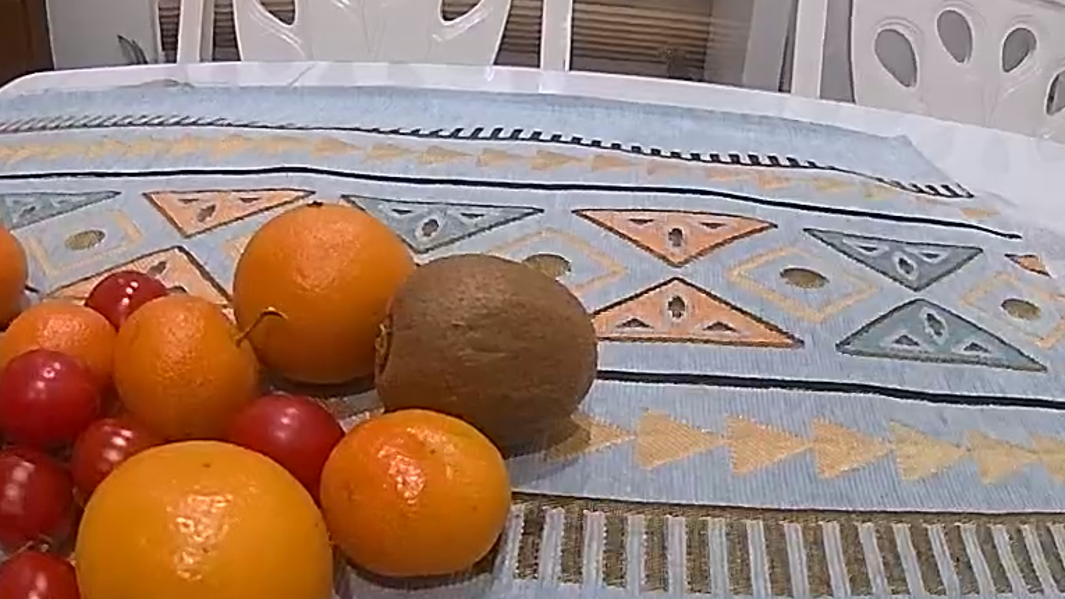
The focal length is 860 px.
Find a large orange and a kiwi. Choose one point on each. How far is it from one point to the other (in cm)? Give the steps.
Large orange: pixel (203, 531), depth ≈ 15.4 cm
Kiwi: pixel (489, 343), depth ≈ 21.5 cm
Gap across the image ≈ 6.4 cm
Depth gap = 21.5 - 15.4 = 6.1 cm
Total distance = √(gap across the image² + depth gap²) = √(6.4² + 6.1²) = 8.8 cm
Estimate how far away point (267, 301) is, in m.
0.236
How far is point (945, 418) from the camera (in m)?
0.263
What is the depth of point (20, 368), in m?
0.196
